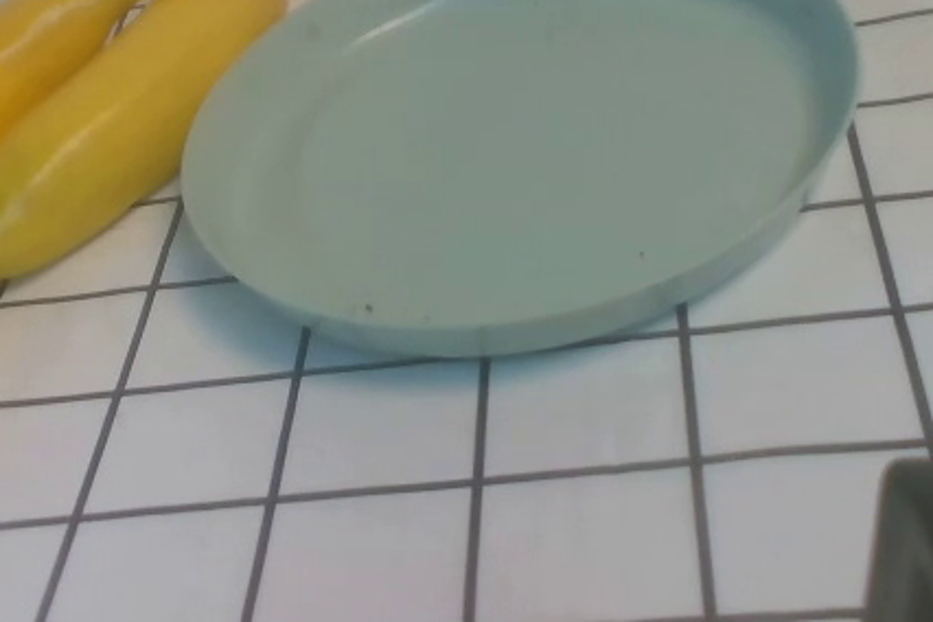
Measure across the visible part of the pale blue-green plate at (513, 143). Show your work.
Real size ≈ 18.3 cm
Edges: (189, 211), (856, 63)
Size in the image = √((856 − 189)² + (211 − 63)²) = 683 px
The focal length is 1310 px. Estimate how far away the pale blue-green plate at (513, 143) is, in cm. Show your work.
Depth = focal length × real size / size in the image = 1310 × 18.3 / 683 = 35.1 cm
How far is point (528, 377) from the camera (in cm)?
31.4
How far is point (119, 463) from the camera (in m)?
0.319
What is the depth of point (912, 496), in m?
0.106
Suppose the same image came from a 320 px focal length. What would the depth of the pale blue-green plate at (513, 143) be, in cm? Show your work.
Depth = focal length × real size / size in the image = 320 × 18.3 / 683 = 8.6 cm
